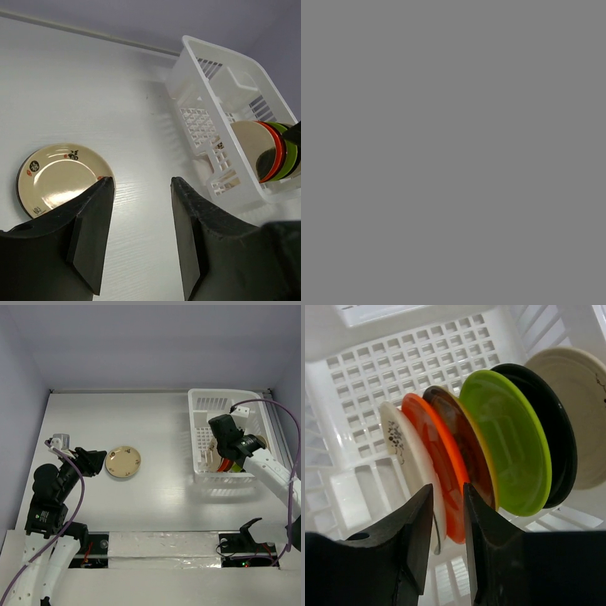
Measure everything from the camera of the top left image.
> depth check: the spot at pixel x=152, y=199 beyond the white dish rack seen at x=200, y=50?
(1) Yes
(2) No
2
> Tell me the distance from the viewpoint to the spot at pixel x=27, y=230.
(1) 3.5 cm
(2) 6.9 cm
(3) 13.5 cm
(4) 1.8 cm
2
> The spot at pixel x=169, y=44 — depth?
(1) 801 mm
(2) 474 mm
1
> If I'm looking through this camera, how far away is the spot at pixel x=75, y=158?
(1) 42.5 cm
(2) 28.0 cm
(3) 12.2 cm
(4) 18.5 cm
1
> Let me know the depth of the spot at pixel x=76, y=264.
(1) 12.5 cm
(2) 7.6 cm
2
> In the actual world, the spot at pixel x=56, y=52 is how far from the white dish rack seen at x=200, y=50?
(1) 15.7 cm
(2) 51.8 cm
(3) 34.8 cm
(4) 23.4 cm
3
